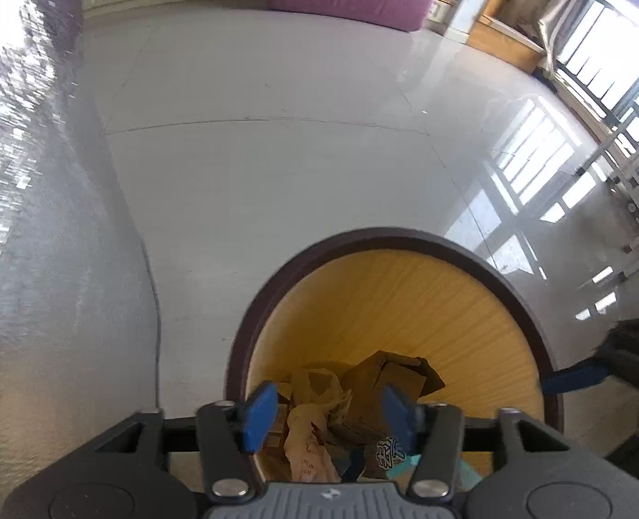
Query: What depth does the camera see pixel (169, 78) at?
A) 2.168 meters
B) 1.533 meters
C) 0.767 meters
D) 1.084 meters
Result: C) 0.767 meters
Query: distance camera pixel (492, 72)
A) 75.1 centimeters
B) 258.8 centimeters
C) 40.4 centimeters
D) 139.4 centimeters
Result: D) 139.4 centimeters
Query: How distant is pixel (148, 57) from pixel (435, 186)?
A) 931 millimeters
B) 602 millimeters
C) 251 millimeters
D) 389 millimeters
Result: A) 931 millimeters
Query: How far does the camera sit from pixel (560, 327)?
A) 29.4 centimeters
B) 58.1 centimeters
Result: B) 58.1 centimeters
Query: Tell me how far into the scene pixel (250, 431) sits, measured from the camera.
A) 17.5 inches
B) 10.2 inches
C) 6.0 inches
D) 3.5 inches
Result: D) 3.5 inches
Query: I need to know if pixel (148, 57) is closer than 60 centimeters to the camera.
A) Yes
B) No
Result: B) No
